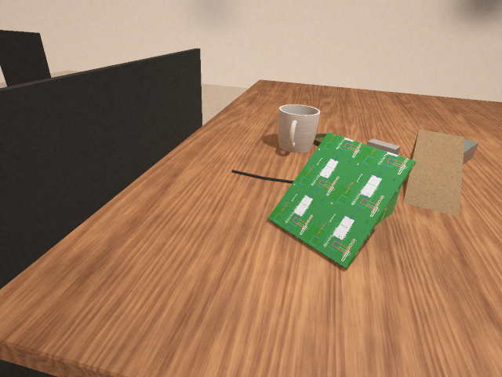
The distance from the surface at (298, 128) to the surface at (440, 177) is 0.255 metres.
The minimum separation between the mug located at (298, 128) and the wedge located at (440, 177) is 0.181 metres.
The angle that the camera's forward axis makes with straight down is 61 deg.
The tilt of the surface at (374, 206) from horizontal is 42 deg.
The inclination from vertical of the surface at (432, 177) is 68 deg.
